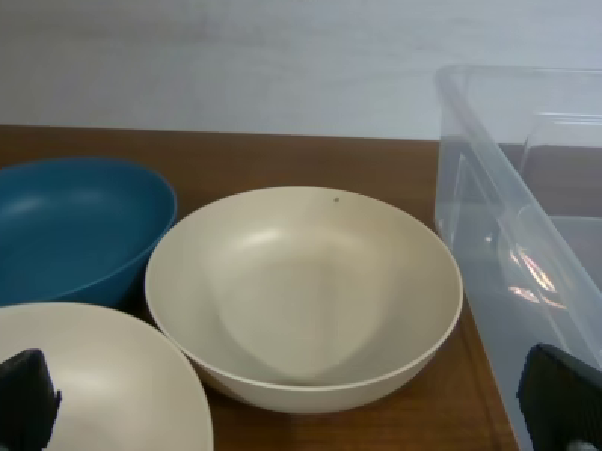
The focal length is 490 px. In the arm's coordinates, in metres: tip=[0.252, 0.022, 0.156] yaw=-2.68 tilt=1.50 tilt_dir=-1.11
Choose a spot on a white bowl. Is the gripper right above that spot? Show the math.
White bowl: at (307, 281)
Spot straight below the gripper: below the image
Error right in the image ≈ 0.014 m
Error up in the image ≈ 0.229 m
Image right, in the arm's axes = (cos(yaw), sin(yaw)) = (cos(-2.68), sin(-2.68)) = (-0.895, -0.445)
Image up, in the arm's axes = (-sin(yaw), cos(yaw)) = (0.445, -0.895)
Move = error right × image right + error up × image up = 0.014 × (-0.895, -0.445) + 0.229 × (0.445, -0.895) = (0.089, -0.211) m
Goal = tip + move = (0.252, 0.022) + (0.089, -0.211) = (0.341, -0.189) m
Distance to move = √(0.089² + (-0.211)²) = 0.229 m
Lined up (within 0.02 m)? 0.229 ≥ 0.02, so no
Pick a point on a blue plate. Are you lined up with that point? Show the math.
Blue plate: at (41, 233)
Spot straight below the gripper: below the image
Error right in the image ≈ -0.216 m
Error up in the image ≈ 0.289 m
Image right, in the arm's axes = (cos(yaw), sin(yaw)) = (cos(-2.68), sin(-2.68)) = (-0.895, -0.445)
Image up, in the arm's axes = (-sin(yaw), cos(yaw)) = (0.445, -0.895)
Move = error right × image right + error up × image up = -0.216 × (-0.895, -0.445) + 0.289 × (0.445, -0.895) = (0.322, -0.163) m
Goal = tip + move = (0.252, 0.022) + (0.322, -0.163) = (0.574, -0.141) m
Distance to move = √(0.322² + (-0.163)²) = 0.361 m
Lined up (within 0.02 m)? 0.361 ≥ 0.02, so no
